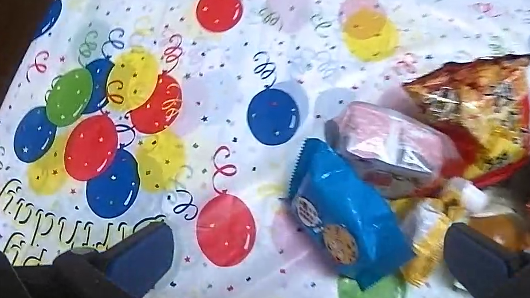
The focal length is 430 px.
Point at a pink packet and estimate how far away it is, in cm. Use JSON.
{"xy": [378, 144], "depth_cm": 23.3}
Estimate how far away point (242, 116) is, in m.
0.308
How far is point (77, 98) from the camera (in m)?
0.305
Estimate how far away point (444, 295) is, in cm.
25.9
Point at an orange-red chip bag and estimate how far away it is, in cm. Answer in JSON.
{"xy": [481, 104], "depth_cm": 25.4}
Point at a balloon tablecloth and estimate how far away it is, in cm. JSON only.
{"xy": [137, 35], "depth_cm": 33.4}
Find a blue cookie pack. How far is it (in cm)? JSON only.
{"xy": [349, 212], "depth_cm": 22.8}
